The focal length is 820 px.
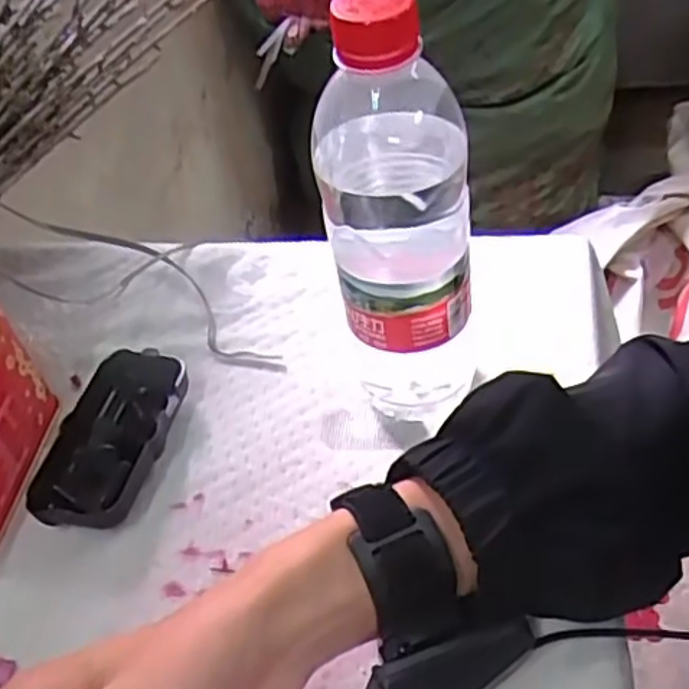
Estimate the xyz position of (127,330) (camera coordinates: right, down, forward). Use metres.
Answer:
(-0.137, -0.008, 0.529)

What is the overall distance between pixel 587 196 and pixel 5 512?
1357 mm

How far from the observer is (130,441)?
1.425 feet

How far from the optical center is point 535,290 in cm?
56.2

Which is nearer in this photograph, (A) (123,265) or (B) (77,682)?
(B) (77,682)

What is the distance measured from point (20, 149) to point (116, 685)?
12.09 inches

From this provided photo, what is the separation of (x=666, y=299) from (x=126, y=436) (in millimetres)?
1243

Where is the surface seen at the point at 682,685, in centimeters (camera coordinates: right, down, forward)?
(46.4, 46.7, 107.0)

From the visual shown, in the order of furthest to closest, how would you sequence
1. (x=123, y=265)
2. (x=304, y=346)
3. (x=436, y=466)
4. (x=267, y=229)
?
(x=267, y=229) → (x=123, y=265) → (x=304, y=346) → (x=436, y=466)

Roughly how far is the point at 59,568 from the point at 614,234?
114.0cm

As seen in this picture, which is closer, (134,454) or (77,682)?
(77,682)

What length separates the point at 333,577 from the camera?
305 millimetres

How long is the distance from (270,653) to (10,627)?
0.170 m

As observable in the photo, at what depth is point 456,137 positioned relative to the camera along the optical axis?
0.360 m

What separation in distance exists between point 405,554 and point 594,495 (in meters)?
0.080

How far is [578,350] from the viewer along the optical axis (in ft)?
1.909

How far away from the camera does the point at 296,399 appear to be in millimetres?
468

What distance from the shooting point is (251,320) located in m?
0.517

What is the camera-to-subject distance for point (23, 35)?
0.481 m

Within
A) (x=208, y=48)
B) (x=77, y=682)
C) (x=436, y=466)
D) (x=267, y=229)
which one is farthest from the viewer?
(x=267, y=229)

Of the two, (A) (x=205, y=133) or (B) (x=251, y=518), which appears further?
(A) (x=205, y=133)

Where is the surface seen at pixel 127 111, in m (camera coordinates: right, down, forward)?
(-0.307, -0.330, 1.210)

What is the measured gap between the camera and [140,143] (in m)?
1.263
